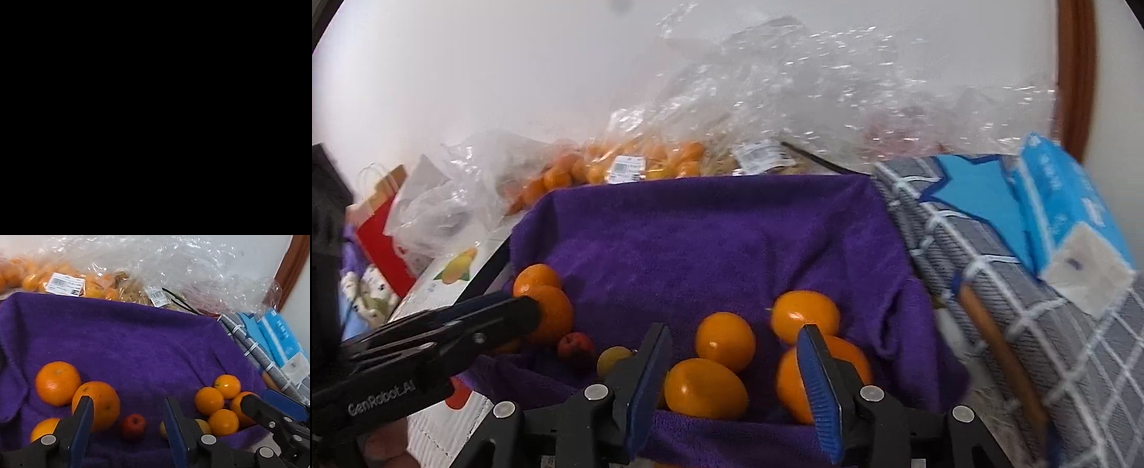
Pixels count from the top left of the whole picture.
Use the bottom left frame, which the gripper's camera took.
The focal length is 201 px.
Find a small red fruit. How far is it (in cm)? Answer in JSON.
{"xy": [133, 426], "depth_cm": 15.8}
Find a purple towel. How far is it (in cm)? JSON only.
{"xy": [118, 346], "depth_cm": 25.6}
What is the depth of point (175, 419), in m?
0.095
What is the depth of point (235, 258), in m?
0.448
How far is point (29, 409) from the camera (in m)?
0.152
